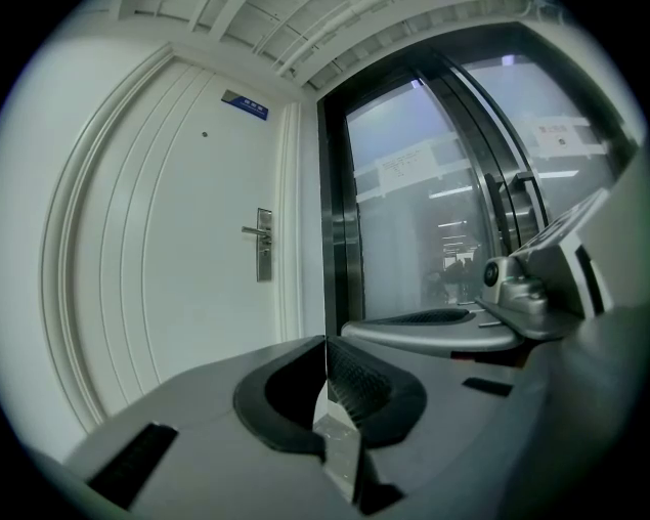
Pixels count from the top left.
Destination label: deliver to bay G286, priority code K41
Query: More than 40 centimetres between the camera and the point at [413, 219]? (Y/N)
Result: Y
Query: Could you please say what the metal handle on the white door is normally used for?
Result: Opening and closing the door
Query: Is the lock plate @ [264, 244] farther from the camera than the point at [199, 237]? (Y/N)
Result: Y
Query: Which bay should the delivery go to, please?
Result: Bay G286
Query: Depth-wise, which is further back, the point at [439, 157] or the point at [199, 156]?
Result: the point at [439, 157]
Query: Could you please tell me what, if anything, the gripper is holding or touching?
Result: There is a pale, shiny piece visible between the black jaws, but it isn't clear whether it is being held or is part of the gripper.
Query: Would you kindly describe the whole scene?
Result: This is a wide-angle indoor view of a white door on the left and dark-framed glass doors with papers taped to them on the right. Grey equipment with black padded jaws fills the lower part of the view. Pipes and beams can be seen along the white ceiling.
